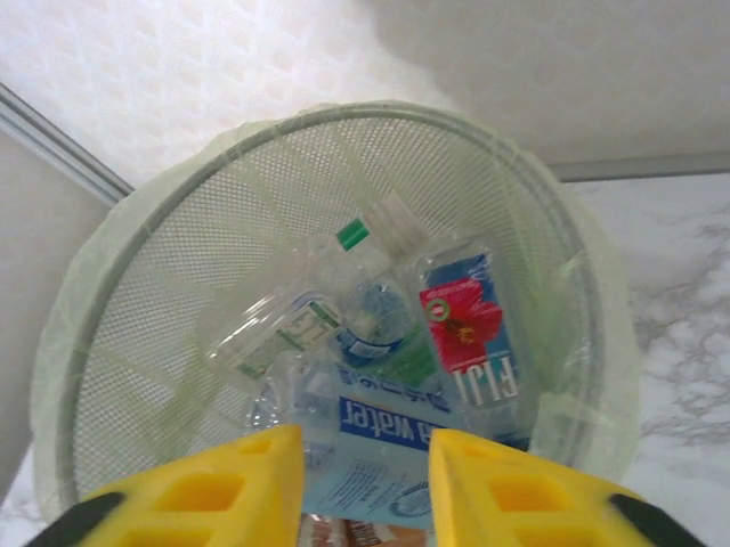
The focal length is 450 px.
**Question:** Could you check if the surface at column 69, row 76 is closer to the camera than 100 centimetres? True or false?
**Answer:** True

**Question:** Does the surface at column 370, row 398 appear closer to the camera than the surface at column 54, row 366 in this picture? True or false?
**Answer:** True

**Question:** Depth to the surface at column 610, row 397, please.
**Answer:** 14.4 centimetres

**Question:** Nearer to camera: the surface at column 682, row 503, or the surface at column 83, row 75?
**Answer:** The surface at column 682, row 503

